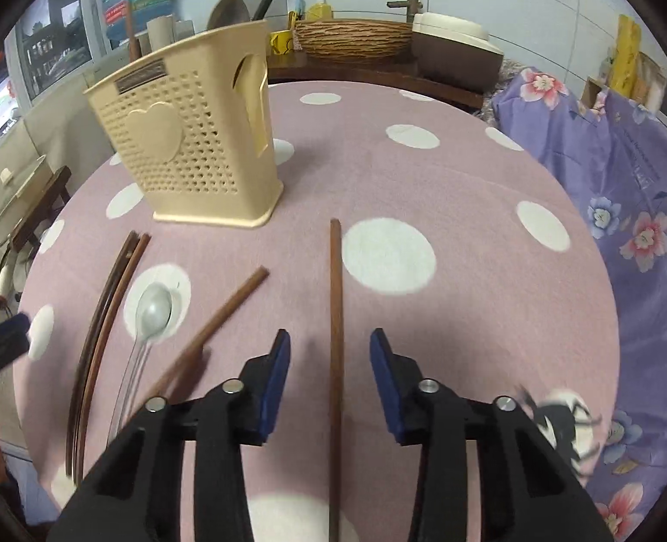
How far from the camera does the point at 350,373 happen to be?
145 millimetres

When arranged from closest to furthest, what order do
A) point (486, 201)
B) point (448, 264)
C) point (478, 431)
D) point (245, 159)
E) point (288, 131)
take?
1. point (478, 431)
2. point (245, 159)
3. point (448, 264)
4. point (486, 201)
5. point (288, 131)

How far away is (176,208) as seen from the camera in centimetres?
20.9

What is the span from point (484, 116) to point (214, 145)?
0.651 m

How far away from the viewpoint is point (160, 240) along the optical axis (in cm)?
21.1

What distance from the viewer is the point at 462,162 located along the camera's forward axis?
26.9 cm

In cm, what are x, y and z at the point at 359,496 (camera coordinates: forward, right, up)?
(10.2, 1.4, -11.9)

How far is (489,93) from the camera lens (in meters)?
0.467

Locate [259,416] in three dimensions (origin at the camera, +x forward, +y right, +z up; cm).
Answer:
(6.9, -2.2, -4.4)

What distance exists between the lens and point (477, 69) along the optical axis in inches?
16.22

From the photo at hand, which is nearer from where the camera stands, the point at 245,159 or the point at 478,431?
the point at 478,431

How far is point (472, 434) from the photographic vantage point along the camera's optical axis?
0.214 ft

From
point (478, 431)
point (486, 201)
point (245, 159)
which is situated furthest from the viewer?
point (486, 201)

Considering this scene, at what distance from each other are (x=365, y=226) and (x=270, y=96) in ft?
1.272

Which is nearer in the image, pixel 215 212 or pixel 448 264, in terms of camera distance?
pixel 448 264

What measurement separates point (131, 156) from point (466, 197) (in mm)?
309

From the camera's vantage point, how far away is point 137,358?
0.146 metres

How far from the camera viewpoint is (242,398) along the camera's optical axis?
74 mm

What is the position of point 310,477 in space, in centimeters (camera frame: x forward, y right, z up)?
(11.0, -1.2, -11.0)

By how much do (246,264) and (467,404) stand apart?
16.8cm

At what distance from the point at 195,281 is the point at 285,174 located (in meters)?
0.140

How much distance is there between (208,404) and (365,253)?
15.1 centimetres

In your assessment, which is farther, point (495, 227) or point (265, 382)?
point (495, 227)
